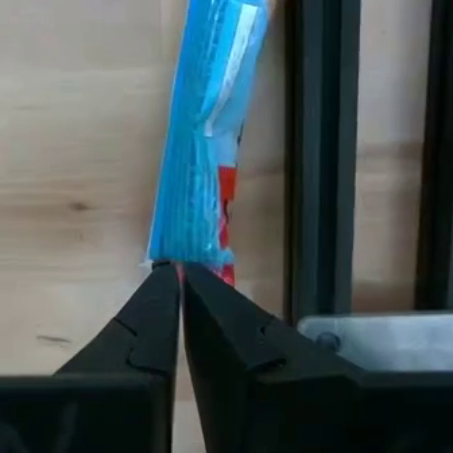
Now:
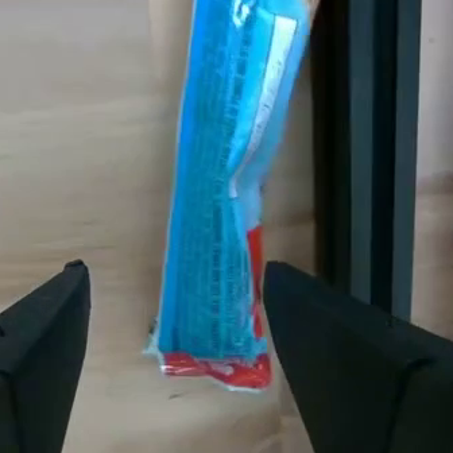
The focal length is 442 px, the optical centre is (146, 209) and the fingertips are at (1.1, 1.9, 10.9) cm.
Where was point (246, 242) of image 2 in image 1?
[216, 171]
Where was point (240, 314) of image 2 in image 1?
[209, 223]
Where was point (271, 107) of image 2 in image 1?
[238, 68]
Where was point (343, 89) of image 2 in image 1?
[299, 61]
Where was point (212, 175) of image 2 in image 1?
[192, 119]
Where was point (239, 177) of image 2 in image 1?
[213, 122]
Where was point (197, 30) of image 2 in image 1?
[190, 12]
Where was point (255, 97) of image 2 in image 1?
[224, 60]
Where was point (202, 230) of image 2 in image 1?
[182, 159]
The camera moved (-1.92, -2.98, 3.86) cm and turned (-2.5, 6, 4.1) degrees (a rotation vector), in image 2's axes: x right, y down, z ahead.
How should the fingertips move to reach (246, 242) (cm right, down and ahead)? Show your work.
Match in image 1: (216, 171)
Lens distortion: small
Without the rotation = (216, 171) rotated by (2.5, -6, -4.1) degrees = (166, 149)
Parallax in y = 149 - 242 = -93 px
Pixels from centre = 149 - 209 = -60 px
Depth = (focal length * move down - pixels from centre * move ahead) / parallax = (442 * (-2.98) - (-60) * 3.86) / (-93) = (-1317.16 - (-231.6)) / (-93) = -1085.56 / (-93) = 11.7 cm
Right of the camera = (x - centre x) * depth / focal length = (246 - 146) * 11.7 / 442 = 2.6 cm
Down from the camera = (y - centre y) * depth / focal length = (242 - 209) * 11.7 / 442 = 0.9 cm
Offset = (right, down, depth) - fingertips = (2.6, 0.9, 11.7) - (1.1, 1.9, 10.9) = (1.5, -1.0, 0.8) cm
Between the fingers? maybe
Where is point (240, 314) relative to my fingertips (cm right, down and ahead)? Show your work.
Match in image 1: (209, 223)
Lens distortion: small
Without the rotation = (209, 223) rotated by (2.5, -6, -4.1) degrees = (162, 201)
Parallax in y = 201 - 314 = -113 px
Pixels from centre = 201 - 209 = -8 px
Depth = (focal length * move down - pixels from centre * move ahead) / parallax = (442 * (-2.98) - (-8) * 3.86) / (-113) = (-1317.16 - (-30.88)) / (-113) = -1286.28 / (-113) = 11.4 cm
Right of the camera = (x - centre x) * depth / focal length = (240 - 146) * 11.4 / 442 = 2.4 cm
Down from the camera = (y - centre y) * depth / focal length = (314 - 209) * 11.4 / 442 = 2.7 cm
Offset = (right, down, depth) - fingertips = (2.4, 2.7, 11.4) - (1.1, 1.9, 10.9) = (1.3, 0.8, 0.5) cm
Between the fingers? yes
